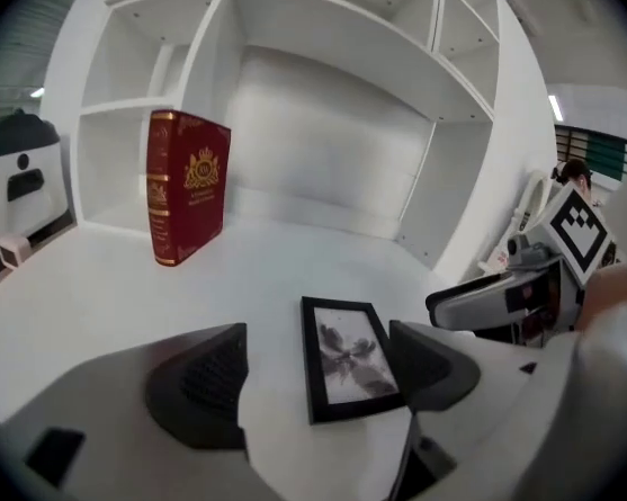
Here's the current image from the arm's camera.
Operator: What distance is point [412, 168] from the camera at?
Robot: Its depth is about 56.2 cm.
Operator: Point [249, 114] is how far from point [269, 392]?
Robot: Straight line: 63.7 cm.
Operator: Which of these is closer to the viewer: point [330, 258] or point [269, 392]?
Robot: Point [269, 392] is closest.
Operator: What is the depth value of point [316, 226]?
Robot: The camera is 56.0 cm from point [316, 226].
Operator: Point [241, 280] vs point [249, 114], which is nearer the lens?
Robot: Point [241, 280] is nearer.
